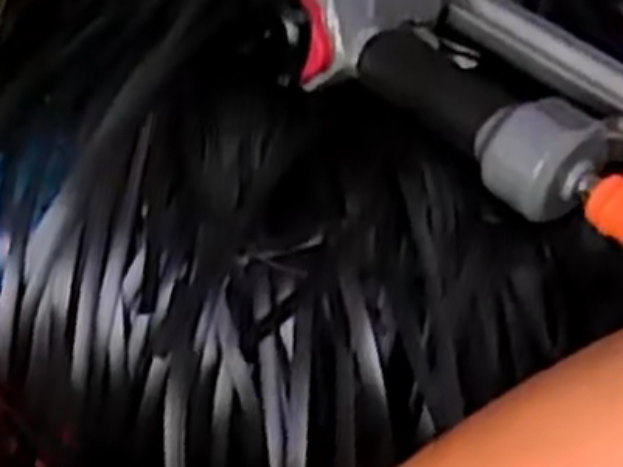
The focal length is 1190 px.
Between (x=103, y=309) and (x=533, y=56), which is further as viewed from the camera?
(x=533, y=56)

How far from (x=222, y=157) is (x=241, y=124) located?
1.82 inches

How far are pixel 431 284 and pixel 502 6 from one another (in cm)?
20.5

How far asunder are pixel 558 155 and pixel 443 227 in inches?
2.53

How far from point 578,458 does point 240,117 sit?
11.08 inches

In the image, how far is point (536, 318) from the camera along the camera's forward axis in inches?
21.91

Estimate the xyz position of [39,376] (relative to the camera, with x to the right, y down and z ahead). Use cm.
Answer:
(-13.3, 7.0, 58.2)

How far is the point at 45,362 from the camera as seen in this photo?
58.3 centimetres

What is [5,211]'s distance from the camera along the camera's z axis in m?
0.598

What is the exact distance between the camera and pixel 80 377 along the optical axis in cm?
58.3

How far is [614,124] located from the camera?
595 millimetres

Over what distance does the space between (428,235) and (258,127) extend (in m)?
0.108

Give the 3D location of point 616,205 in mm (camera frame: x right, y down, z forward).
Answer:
(134, -13, 535)

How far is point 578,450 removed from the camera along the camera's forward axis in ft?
1.305

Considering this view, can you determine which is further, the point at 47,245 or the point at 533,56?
the point at 533,56

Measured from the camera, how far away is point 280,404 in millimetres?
557

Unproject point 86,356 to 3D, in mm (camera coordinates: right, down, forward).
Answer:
(-110, 60, 584)

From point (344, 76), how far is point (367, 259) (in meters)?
0.124

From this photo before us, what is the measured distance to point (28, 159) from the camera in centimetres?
62.4

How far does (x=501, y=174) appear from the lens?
56.3 centimetres
